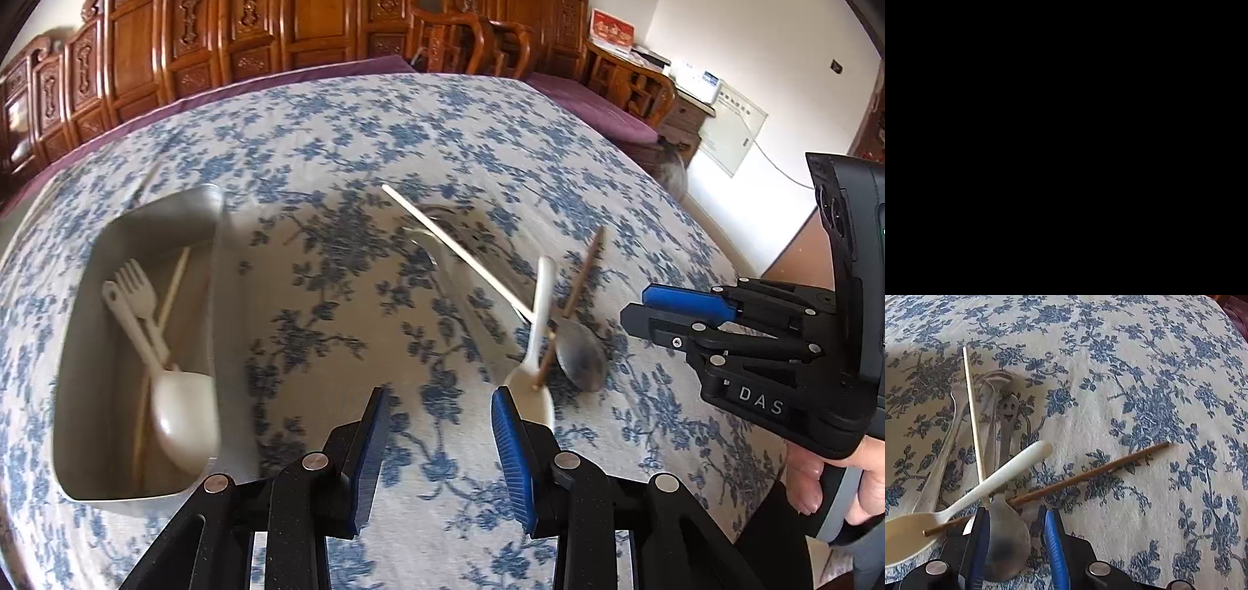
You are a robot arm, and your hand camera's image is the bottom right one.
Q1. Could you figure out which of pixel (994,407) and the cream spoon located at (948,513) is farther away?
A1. pixel (994,407)

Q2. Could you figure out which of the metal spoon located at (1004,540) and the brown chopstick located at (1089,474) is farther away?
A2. brown chopstick

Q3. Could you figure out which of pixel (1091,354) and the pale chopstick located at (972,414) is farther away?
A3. pixel (1091,354)

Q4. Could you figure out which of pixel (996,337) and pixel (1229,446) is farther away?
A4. pixel (996,337)

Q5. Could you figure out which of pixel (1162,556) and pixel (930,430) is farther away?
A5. pixel (930,430)

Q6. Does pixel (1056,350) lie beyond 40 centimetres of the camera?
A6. no

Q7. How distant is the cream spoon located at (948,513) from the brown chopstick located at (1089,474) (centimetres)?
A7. 10.3

